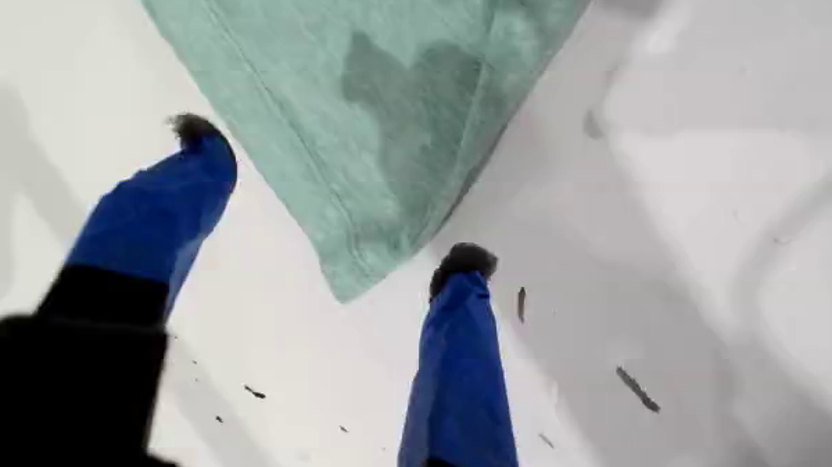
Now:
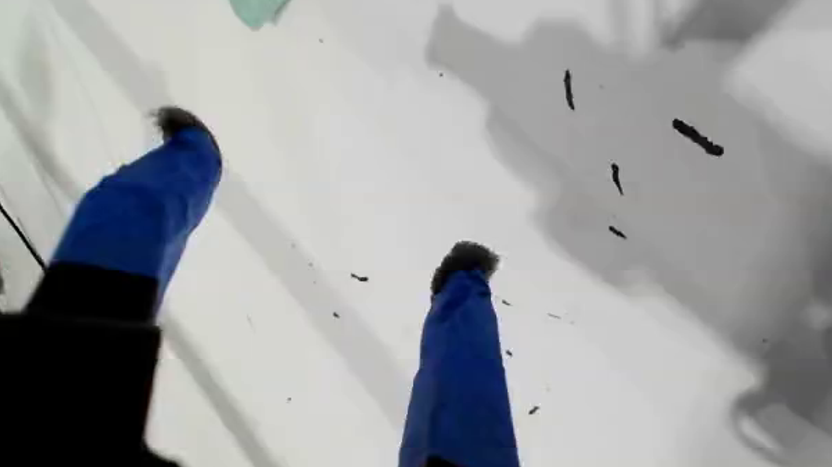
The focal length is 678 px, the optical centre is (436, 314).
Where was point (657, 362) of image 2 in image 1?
out of view
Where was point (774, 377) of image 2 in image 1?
out of view
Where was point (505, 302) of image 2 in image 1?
hidden
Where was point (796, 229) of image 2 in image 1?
out of view
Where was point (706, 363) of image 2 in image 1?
out of view
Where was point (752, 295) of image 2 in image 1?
out of view
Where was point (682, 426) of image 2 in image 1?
out of view
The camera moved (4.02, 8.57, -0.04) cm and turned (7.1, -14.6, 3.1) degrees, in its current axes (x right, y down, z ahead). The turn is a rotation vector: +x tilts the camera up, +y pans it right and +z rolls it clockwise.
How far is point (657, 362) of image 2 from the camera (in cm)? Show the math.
Same point in image 1: out of view, so can't triangulate
Depth by eye ≈ 19.8 cm
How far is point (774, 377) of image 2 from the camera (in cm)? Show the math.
Same point in image 1: out of view, so can't triangulate
Depth by eye ≈ 17.7 cm
